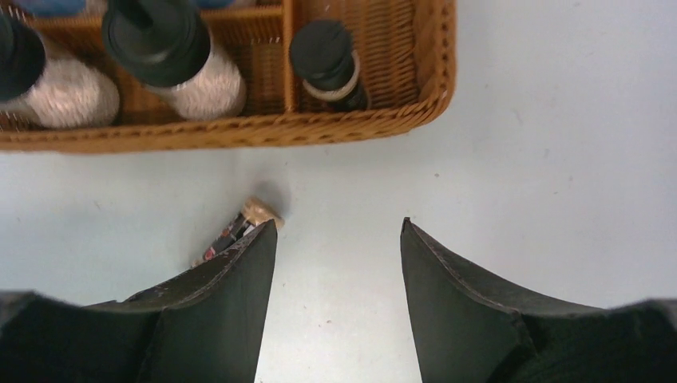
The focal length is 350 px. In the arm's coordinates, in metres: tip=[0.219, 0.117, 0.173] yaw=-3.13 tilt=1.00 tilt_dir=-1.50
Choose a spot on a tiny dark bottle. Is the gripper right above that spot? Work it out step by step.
Tiny dark bottle: at (325, 59)
Going straight down, the gripper lands at: (354, 228)
Gap right in the image ≈ -0.013 m
Gap up in the image ≈ 0.103 m
Image right, in the arm's axes = (cos(yaw), sin(yaw)) = (cos(-3.13), sin(-3.13)) = (-1.000, -0.012)
Image up, in the arm's axes = (-sin(yaw), cos(yaw)) = (0.012, -1.000)
Move = gap right * image right + gap up * image up = -0.013 * (-1.000, -0.012) + 0.103 * (0.012, -1.000) = (0.014, -0.103) m
New position = tip + move = (0.219, 0.117) + (0.014, -0.103) = (0.233, 0.014) m
Length of the move = sqrt(0.014^2 + (-0.103)^2) = 0.104 m
Lined up (within 0.02 m)? 0.104 >= 0.02, so no
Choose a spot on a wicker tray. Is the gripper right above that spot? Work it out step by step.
Wicker tray: at (402, 29)
Going straight down, the gripper lands at: (354, 228)
Gap right in the image ≈ 0.045 m
Gap up in the image ≈ 0.182 m
Image right, in the arm's axes = (cos(yaw), sin(yaw)) = (cos(-3.13), sin(-3.13)) = (-1.000, -0.012)
Image up, in the arm's axes = (-sin(yaw), cos(yaw)) = (0.012, -1.000)
Move = gap right * image right + gap up * image up = 0.045 * (-1.000, -0.012) + 0.182 * (0.012, -1.000) = (-0.043, -0.183) m
New position = tip + move = (0.219, 0.117) + (-0.043, -0.183) = (0.176, -0.066) m
Length of the move = sqrt((-0.043)^2 + (-0.183)^2) = 0.188 m
Lined up (within 0.02 m)? 0.188 >= 0.02, so no
